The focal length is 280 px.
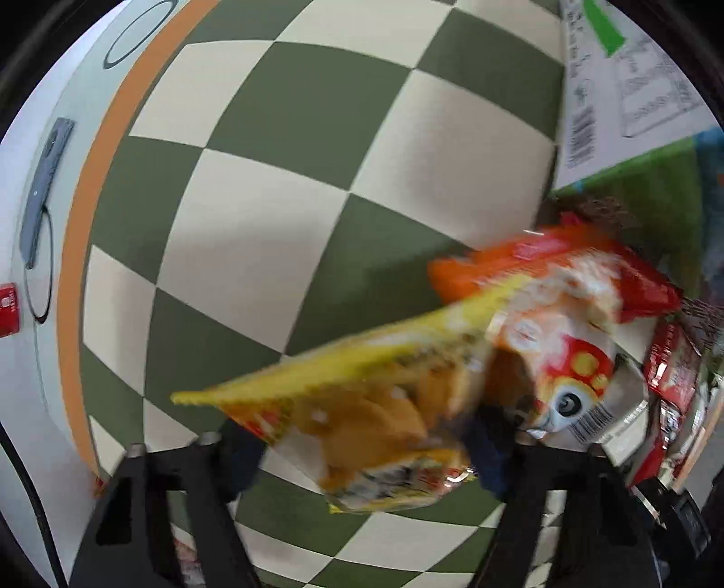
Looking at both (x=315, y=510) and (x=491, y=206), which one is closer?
(x=491, y=206)

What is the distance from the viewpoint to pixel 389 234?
0.421ft

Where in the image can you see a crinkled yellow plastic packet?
[362,407]

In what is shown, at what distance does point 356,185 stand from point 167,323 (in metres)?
0.14

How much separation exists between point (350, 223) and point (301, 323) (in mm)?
56

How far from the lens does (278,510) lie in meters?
0.16

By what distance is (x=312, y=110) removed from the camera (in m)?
0.12

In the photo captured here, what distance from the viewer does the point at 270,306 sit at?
0.14 m

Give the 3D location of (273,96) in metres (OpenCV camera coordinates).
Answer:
(-0.054, -0.124, 0.123)

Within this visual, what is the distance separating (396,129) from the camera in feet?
0.41

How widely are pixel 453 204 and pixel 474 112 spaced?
62mm

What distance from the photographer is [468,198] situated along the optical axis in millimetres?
123

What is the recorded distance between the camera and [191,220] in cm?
13.5

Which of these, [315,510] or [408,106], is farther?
[315,510]

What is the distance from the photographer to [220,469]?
0.200 ft

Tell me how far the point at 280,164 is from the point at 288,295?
71mm

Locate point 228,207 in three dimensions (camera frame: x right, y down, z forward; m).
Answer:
(-0.075, -0.055, 0.133)
